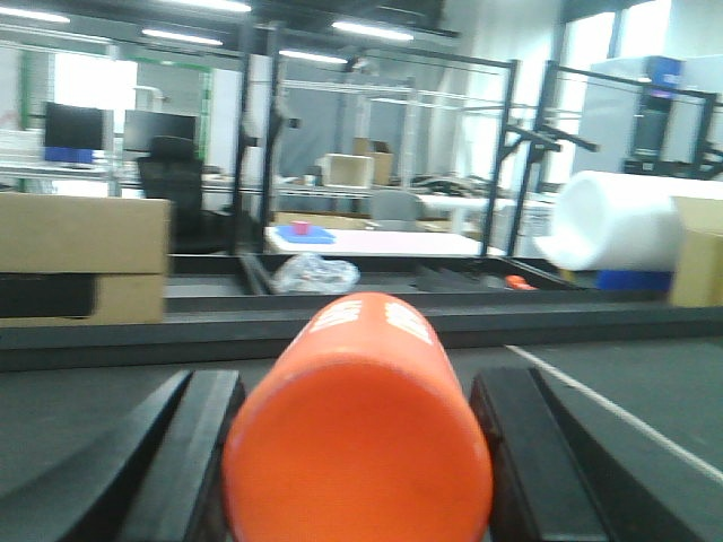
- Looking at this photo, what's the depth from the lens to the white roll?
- Around 1.63 m
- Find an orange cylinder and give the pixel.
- (359, 440)
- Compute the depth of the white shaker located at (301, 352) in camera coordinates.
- White shaker not found
